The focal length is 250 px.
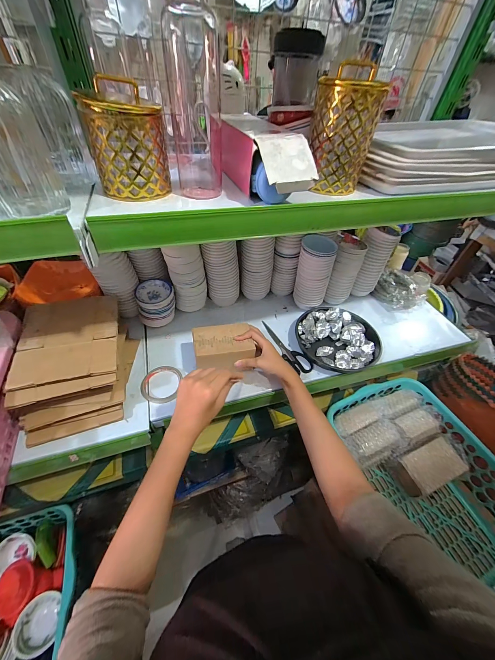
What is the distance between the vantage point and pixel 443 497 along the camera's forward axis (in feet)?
2.079

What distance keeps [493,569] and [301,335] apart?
2.151 ft

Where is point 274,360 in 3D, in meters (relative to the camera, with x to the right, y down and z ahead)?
(0.059, 0.065, 0.537)

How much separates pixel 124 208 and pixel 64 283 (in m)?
0.458

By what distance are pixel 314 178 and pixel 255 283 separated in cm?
39.8

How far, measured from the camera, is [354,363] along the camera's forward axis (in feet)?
2.044

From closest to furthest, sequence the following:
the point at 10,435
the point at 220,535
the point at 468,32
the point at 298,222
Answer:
the point at 298,222, the point at 10,435, the point at 468,32, the point at 220,535

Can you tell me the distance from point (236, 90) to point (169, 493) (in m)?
0.708

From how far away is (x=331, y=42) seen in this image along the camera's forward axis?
1710 millimetres

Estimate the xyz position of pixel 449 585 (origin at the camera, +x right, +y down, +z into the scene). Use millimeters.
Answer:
(183, 232, 227)

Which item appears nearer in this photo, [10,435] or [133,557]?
[133,557]

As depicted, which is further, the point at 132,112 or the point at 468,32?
the point at 468,32

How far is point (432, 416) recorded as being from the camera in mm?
655

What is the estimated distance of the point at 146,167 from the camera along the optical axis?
336 mm

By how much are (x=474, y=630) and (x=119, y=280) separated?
0.725 meters

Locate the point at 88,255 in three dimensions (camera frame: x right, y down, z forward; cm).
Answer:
(-19.6, -9.2, 30.8)

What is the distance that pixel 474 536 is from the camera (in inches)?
23.00

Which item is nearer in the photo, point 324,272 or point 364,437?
point 364,437

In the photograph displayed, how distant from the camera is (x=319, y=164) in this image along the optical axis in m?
0.405

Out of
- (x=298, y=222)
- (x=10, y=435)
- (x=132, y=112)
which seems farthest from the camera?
(x=10, y=435)

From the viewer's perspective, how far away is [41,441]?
0.453 meters

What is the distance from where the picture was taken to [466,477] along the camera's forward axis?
0.629 meters

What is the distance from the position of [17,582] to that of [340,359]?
0.863 m
